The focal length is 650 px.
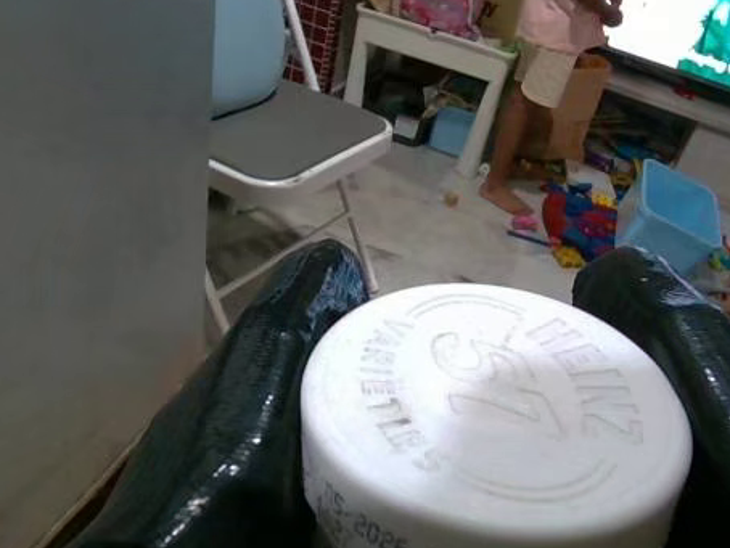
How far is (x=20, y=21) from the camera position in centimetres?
42.8

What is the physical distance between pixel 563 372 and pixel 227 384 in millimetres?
33

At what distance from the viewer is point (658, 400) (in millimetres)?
61

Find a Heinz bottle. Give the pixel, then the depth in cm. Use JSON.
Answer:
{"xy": [496, 434], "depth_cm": 6.0}

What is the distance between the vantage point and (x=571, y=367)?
6.5cm

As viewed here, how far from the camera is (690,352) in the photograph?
65 mm

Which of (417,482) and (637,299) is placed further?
(637,299)

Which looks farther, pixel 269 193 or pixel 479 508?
pixel 269 193

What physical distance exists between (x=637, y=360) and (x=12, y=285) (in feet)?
1.754

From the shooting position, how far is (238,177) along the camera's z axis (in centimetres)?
94.0

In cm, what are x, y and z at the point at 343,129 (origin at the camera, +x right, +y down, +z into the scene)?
(-3.7, -25.2, 113.1)

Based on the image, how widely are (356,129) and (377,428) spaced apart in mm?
1115

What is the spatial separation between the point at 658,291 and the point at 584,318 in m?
0.014

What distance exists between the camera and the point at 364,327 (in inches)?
2.76

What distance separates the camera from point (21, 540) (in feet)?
2.116

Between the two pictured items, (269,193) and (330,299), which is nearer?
(330,299)

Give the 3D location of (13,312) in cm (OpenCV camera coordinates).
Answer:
(-27.0, 2.9, 52.5)

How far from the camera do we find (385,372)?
0.212 ft
